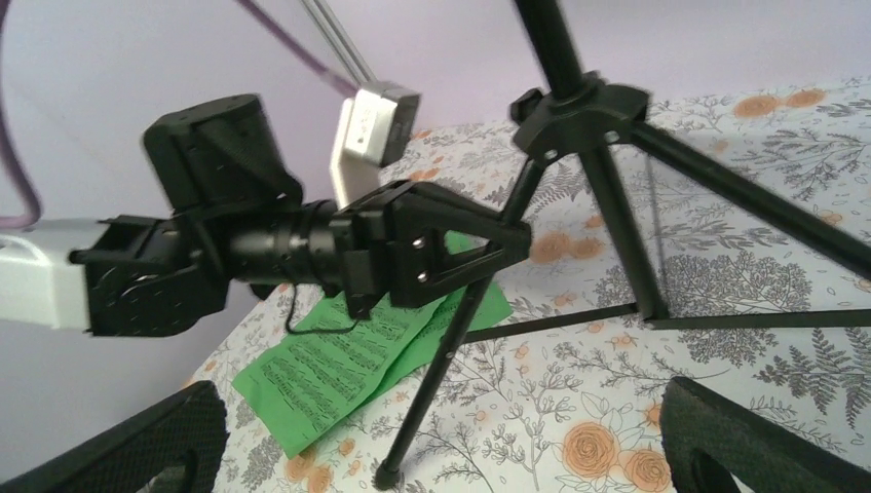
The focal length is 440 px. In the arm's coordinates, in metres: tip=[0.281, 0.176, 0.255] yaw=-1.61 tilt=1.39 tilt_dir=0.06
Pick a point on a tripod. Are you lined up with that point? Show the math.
Tripod: at (581, 118)
Going straight down, the gripper lands: below the image
Gap right in the image ≈ 0.060 m
Gap up in the image ≈ 0.156 m
Image right, in the arm's axes = (cos(yaw), sin(yaw)) = (cos(-1.61), sin(-1.61)) = (-0.039, -0.999)
Image up, in the arm's axes = (-sin(yaw), cos(yaw)) = (0.999, -0.039)
Move = gap right × image right + gap up × image up = 0.060 × (-0.039, -0.999) + 0.156 × (0.999, -0.039) = (0.154, -0.066) m
New position = tip + move = (0.281, 0.176) + (0.154, -0.066) = (0.435, 0.110) m
Length of the move = √(0.154² + (-0.066)²) = 0.168 m
Lined up (within 0.02 m)? 0.168 ≥ 0.02, so no
